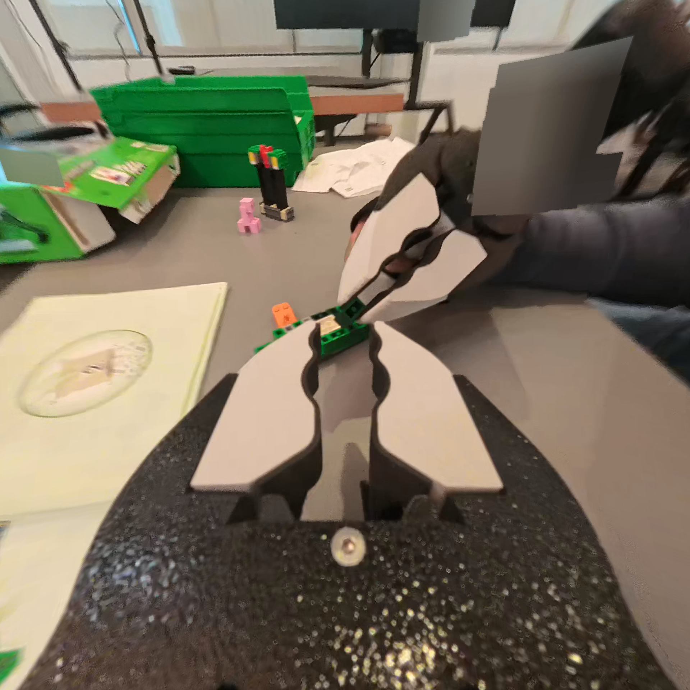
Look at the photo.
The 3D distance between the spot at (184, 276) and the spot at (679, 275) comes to 46.7 centimeters.
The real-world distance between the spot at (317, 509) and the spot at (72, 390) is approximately 19.4 centimeters.
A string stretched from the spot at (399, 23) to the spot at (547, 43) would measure 237.7 centimeters.
